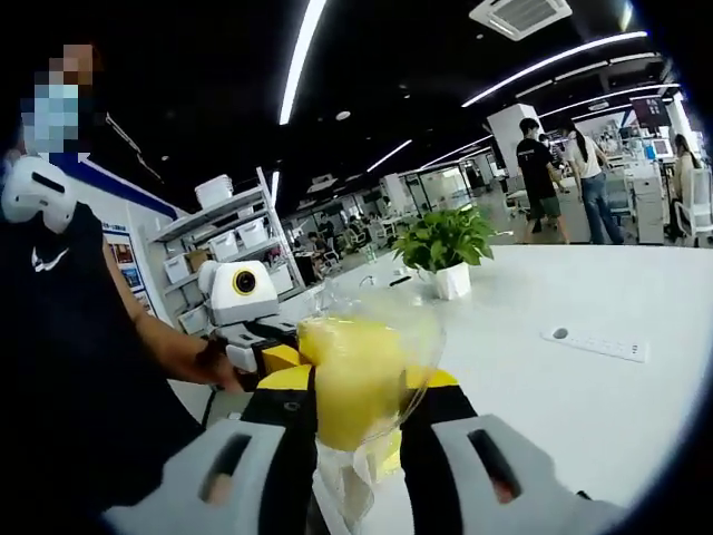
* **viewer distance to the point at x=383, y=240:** 590.3 centimetres
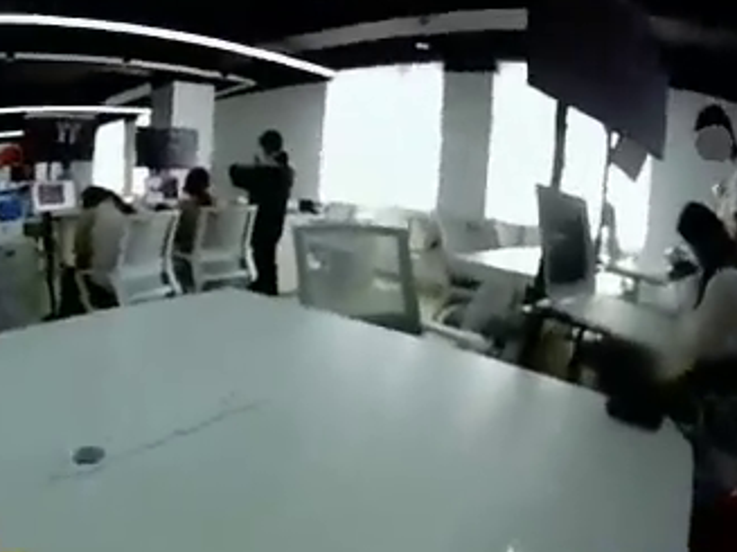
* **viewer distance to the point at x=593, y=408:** 67.2 centimetres
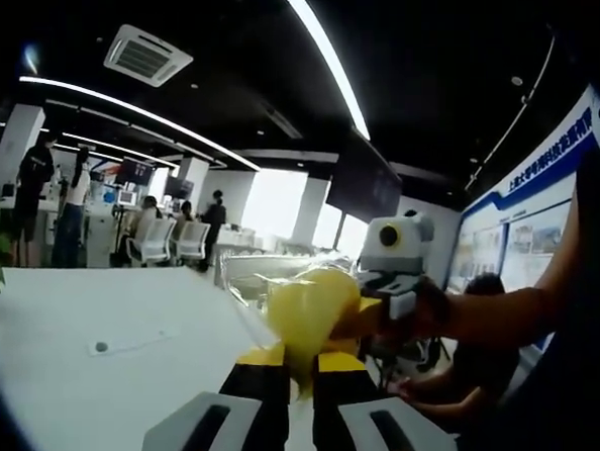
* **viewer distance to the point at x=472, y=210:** 233.6 centimetres
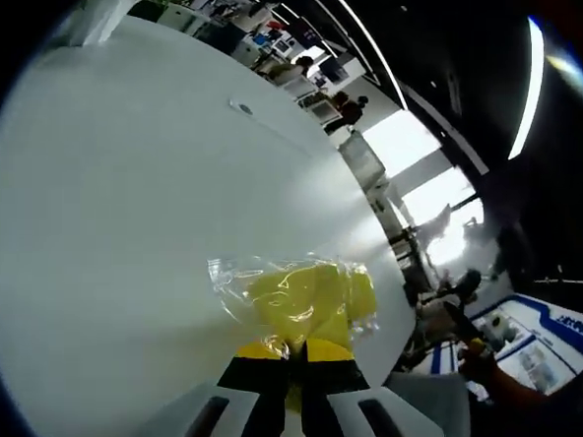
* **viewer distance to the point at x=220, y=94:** 33.2 centimetres
